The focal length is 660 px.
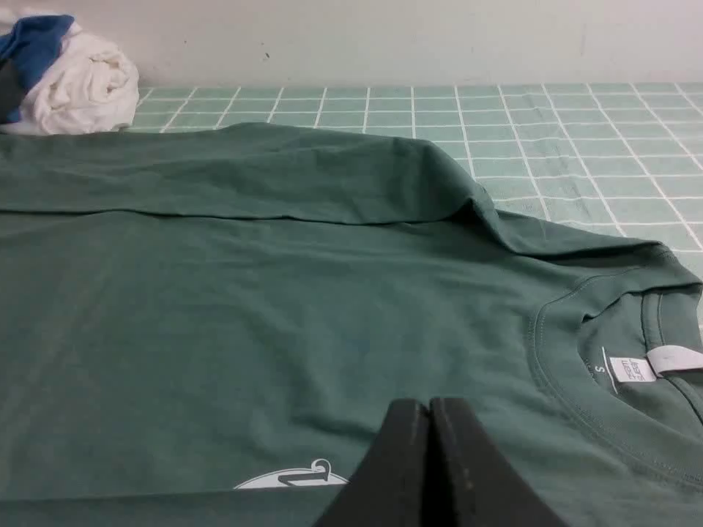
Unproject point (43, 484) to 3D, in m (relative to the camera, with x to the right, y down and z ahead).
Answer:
(-0.133, 0.096, 0.300)

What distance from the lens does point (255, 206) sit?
50.2cm

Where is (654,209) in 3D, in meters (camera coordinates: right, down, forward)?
(0.222, -0.040, 0.474)

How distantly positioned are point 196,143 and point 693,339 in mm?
439

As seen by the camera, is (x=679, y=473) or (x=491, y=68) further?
(x=491, y=68)

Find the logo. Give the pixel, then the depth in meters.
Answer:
(291, 479), 0.292 meters

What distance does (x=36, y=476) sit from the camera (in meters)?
0.303

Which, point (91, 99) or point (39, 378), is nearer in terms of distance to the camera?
point (39, 378)

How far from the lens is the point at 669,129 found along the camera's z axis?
59.5cm

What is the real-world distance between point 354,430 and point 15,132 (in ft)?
1.645

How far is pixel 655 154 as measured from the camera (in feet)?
1.813

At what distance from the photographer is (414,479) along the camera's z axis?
0.282 feet

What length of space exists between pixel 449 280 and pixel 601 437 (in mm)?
143

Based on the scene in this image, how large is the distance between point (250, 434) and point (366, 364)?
0.230 ft

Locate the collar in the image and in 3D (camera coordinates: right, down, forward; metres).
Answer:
[584,409], at (0.113, 0.071, 0.313)

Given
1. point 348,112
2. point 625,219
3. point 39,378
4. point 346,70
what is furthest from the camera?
point 346,70

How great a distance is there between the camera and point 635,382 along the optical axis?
0.326m

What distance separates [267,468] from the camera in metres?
0.299

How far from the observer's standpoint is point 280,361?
1.170 ft
